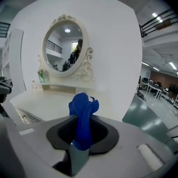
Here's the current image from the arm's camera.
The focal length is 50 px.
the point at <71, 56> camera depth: 18.0 inches
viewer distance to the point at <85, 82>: 20.2 inches
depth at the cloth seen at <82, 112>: 3.8 inches
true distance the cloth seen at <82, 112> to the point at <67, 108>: 9.9 inches
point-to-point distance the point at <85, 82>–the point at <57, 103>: 12.4 inches
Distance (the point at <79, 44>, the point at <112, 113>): 25.1 inches
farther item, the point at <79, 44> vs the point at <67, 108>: the point at <79, 44>
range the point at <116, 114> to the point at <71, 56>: 24.0 inches
